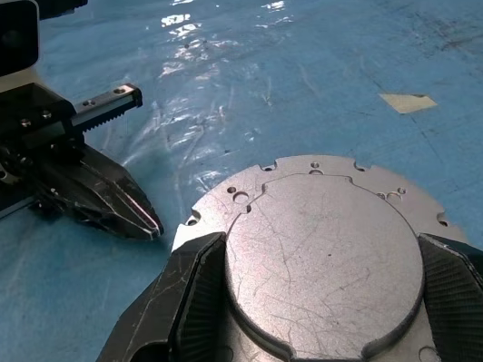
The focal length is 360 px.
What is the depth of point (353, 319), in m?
0.081
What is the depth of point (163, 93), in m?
0.282
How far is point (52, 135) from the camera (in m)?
0.171
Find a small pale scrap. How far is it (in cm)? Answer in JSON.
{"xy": [403, 102], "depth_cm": 23.1}
